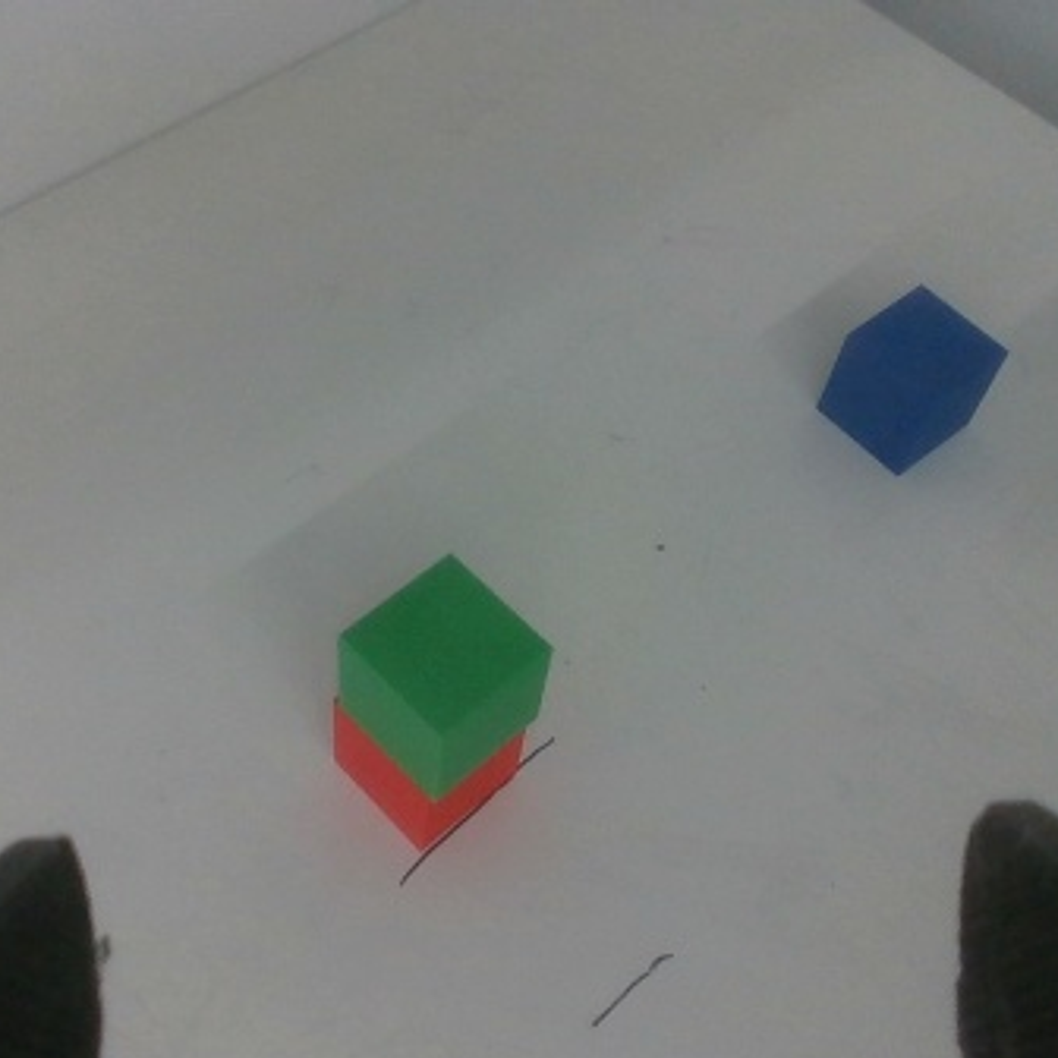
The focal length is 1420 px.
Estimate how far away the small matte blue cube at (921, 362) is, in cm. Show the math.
Actual size ≈ 6.8 cm
Opposite edges: (858, 438), (961, 315)
Apparent size = √((961 − 858)² + (438 − 315)²) = 160 px
Depth = focal length × actual size / apparent size = 1420 × 6.8 / 160 = 60.4 cm
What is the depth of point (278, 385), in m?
0.653
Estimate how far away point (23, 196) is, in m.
0.685
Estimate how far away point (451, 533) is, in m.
0.612
